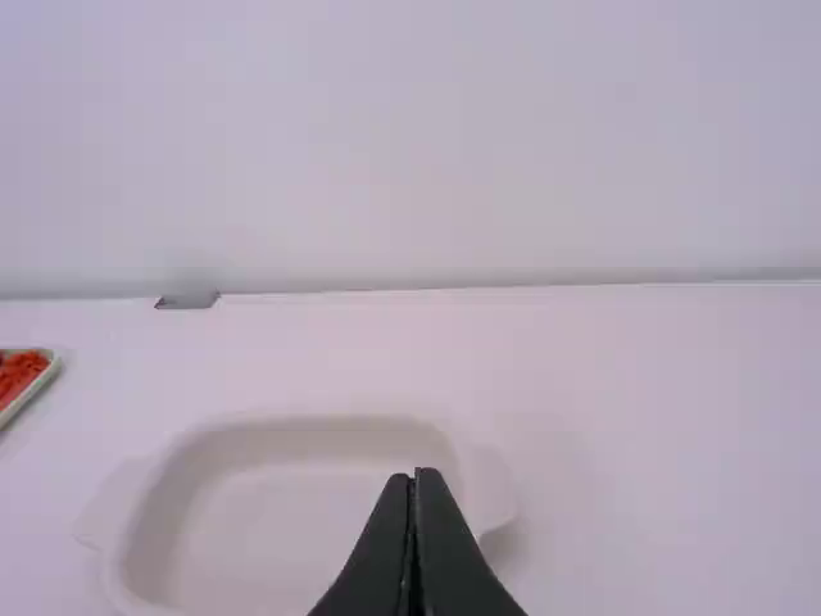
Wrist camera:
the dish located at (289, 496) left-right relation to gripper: left
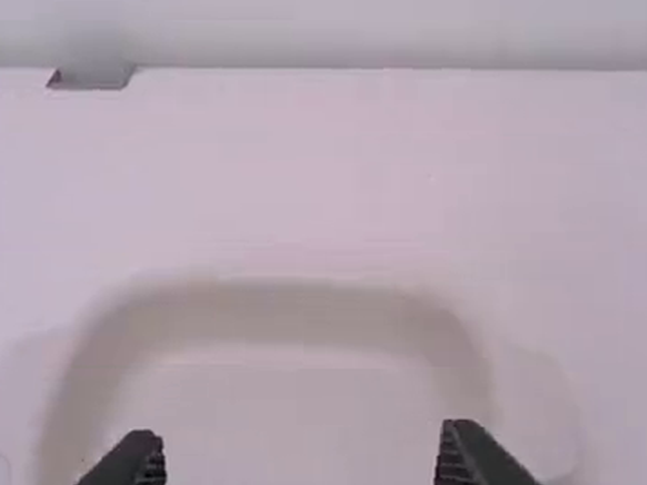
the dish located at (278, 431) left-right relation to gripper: left
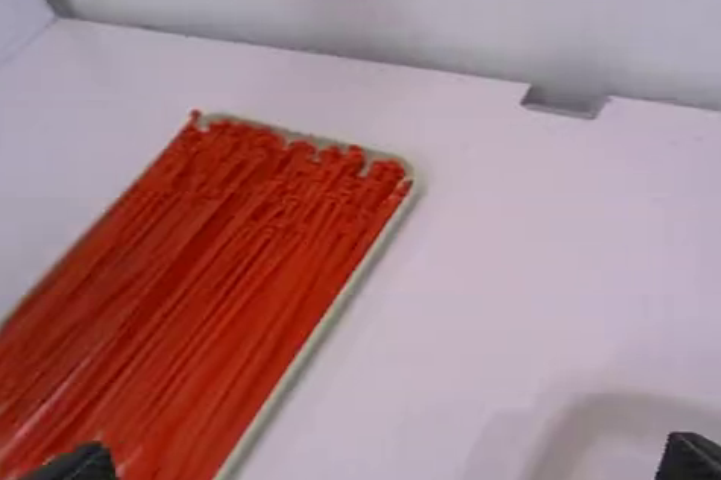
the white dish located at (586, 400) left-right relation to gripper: right
